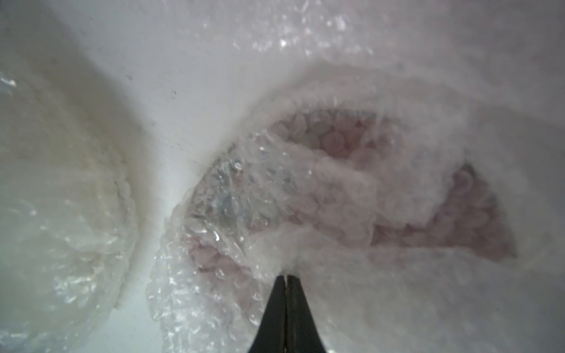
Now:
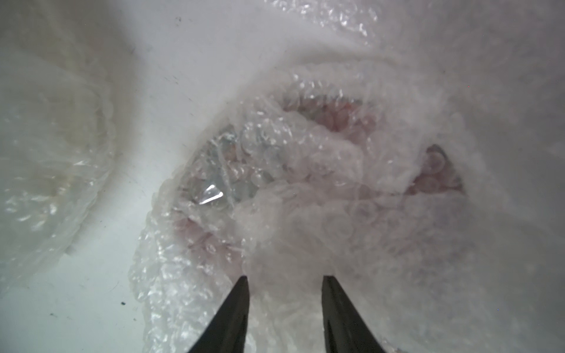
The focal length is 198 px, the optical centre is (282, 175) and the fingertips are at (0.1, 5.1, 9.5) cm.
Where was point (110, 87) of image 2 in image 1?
[125, 168]
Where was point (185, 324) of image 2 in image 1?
out of view
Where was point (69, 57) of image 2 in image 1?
[87, 153]
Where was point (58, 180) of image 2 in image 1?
[94, 261]
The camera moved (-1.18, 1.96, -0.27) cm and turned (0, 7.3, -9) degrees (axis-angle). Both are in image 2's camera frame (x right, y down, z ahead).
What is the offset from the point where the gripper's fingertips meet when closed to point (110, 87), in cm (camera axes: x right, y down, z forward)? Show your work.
Match in image 1: (125, 168)
Lens distortion: small, but non-square pixels can throw off triangulation
Estimated depth: about 10.5 cm
Right of the camera: about -9.1 cm
Down from the camera: about -4.4 cm
From the fingertips = (right, down, depth) - fingertips = (-9.1, -4.4, 10.5) - (0.1, 5.1, 9.5) = (-9.2, -9.5, 1.0) cm
Would closing now pinch that exact spot? no
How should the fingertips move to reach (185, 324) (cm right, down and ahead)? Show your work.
Match in image 1: out of view, so can't triangulate
Estimated depth: about 10.5 cm
Right of the camera: about -5.2 cm
Down from the camera: about 7.3 cm
From the fingertips = (right, down, depth) - fingertips = (-5.2, 7.3, 10.5) - (0.1, 5.1, 9.5) = (-5.3, 2.2, 1.0) cm
Would closing now pinch that exact spot? no
